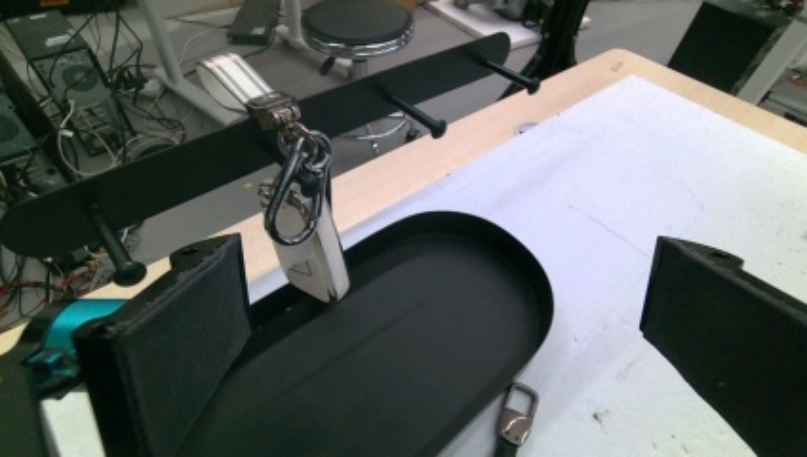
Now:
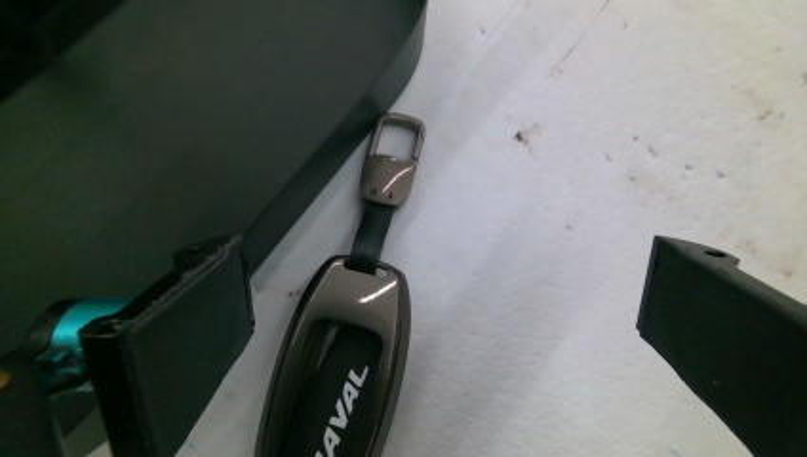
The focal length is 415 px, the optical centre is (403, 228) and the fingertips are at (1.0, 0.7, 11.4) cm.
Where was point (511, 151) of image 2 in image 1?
[590, 425]
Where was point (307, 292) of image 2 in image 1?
out of view
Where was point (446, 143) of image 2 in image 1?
[549, 410]
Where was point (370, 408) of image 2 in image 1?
out of view
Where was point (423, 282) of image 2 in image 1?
out of view
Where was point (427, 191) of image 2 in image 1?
[536, 439]
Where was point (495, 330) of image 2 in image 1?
out of view
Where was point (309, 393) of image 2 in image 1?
out of view
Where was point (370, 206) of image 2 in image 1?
[503, 441]
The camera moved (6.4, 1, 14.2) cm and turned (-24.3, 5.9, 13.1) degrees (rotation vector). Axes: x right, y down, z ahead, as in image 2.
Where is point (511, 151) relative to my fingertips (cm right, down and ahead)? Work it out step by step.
In image 1: (590, 425)
Lens distortion: small
Without the rotation = (590, 425) rotated by (24.3, -5.9, -13.1) degrees = (544, 197)
Disparity in y = 197 - 151 = 46 px
Pixels from centre = 197 - 228 = -31 px
Depth = (focal length · move down - pixels from centre · move ahead) / disparity = (415 · 1 - (-31) · 14.2) / 46 = (415 - (-440.2)) / 46 = 855.2 / 46 = 18.6 cm
Right of the camera = (x - centre x) · depth / focal length = (511 - 403) · 18.6 / 415 = 4.8 cm
Down from the camera = (y - centre y) · depth / focal length = (151 - 228) · 18.6 / 415 = -3.5 cm
From the fingertips = (right, down, depth) - fingertips = (4.8, -3.5, 18.6) - (1.0, 0.7, 11.4) = (3.8, -4.2, 7.2) cm
If I closed now, would that point be between the fingertips? no
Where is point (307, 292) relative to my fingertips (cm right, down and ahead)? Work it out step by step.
In image 1: out of view, so can't triangulate
Depth ≈ 14.0 cm
Right of the camera = (x - centre x) · depth / focal length = (307 - 403) · 14.0 / 415 = -3.2 cm
Down from the camera = (y - centre y) · depth / focal length = (292 - 228) · 14.0 / 415 = 2.2 cm
From the fingertips = (right, down, depth) - fingertips = (-3.2, 2.2, 14.0) - (1.0, 0.7, 11.4) = (-4.2, 1.5, 2.6) cm
If I closed now, would that point be between the fingertips? no
